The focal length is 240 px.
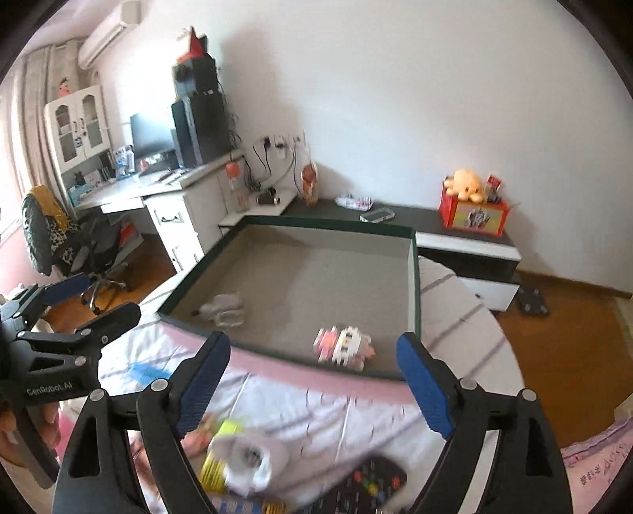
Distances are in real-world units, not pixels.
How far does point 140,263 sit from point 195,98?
5.000ft

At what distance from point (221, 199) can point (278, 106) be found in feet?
1.885

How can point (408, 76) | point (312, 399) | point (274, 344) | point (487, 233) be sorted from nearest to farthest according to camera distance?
1. point (312, 399)
2. point (274, 344)
3. point (408, 76)
4. point (487, 233)

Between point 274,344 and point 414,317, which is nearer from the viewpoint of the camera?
point 414,317

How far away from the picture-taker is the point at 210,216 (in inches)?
42.89

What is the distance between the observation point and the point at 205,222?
1065mm

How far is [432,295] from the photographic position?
11.69 inches

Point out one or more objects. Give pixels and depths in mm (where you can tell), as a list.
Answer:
- small pink-and-white blocky toy (344,348): 222 mm
- dark remote control (368,484)

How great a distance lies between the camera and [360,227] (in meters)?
0.356

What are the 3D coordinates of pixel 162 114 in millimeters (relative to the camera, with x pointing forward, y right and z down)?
(1038, -894, -940)

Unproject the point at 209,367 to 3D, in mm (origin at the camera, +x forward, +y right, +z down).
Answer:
(84, -40, 37)

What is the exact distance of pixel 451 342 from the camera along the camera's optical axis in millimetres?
239

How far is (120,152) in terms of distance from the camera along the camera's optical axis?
142.5 cm

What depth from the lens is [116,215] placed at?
1.633m

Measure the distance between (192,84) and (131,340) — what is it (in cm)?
116.2

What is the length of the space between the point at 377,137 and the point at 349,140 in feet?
0.473

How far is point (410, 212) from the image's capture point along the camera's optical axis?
1.135m

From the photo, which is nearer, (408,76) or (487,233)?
(408,76)
